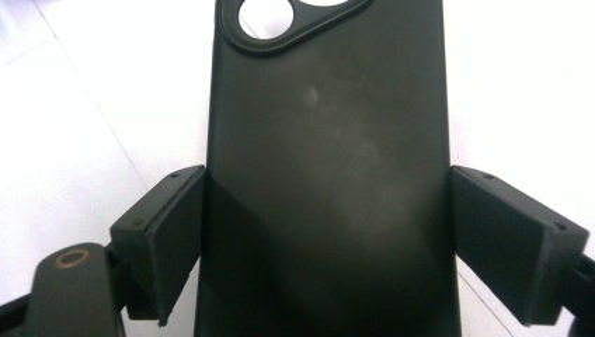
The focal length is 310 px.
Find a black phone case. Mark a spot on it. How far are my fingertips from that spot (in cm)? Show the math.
Where the fingertips would meet: at (321, 185), depth: about 11.2 cm
Black phone case: at (327, 261), depth: about 7.9 cm
Forward = object depth - fingertip depth = 7.9 - 11.2 = -3.3 cm
Right of the fingertips: about -0.1 cm
Down from the fingertips: about 1.8 cm
Distance = sqrt(forward^2 + right^2 + down^2) = sqrt((-3.3)^2 + (-0.1)^2 + 1.8^2) = 3.8 cm
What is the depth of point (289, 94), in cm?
8.3
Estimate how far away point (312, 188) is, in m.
0.081
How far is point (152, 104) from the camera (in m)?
0.162
